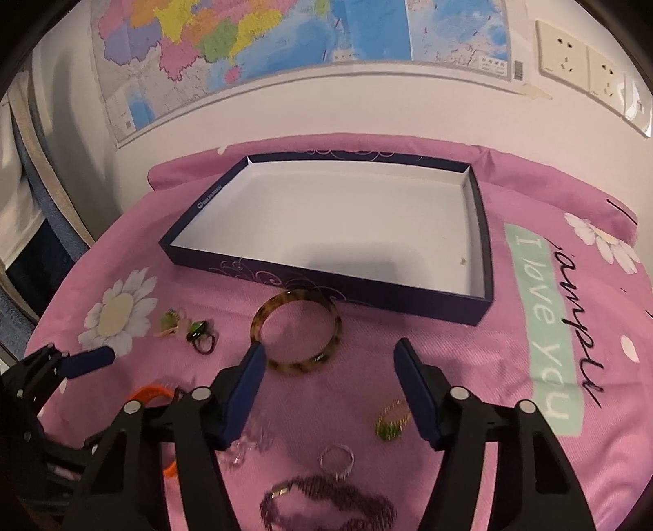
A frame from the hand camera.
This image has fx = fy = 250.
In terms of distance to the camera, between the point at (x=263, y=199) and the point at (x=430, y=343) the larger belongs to the point at (x=263, y=199).
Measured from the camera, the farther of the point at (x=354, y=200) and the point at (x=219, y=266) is the point at (x=354, y=200).
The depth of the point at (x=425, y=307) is 14.9 centimetres.
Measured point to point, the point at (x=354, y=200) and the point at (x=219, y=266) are 14.7 centimetres apart.
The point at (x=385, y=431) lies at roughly 11.0 centimetres from the camera.
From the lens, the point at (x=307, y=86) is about 28.1 centimetres away.
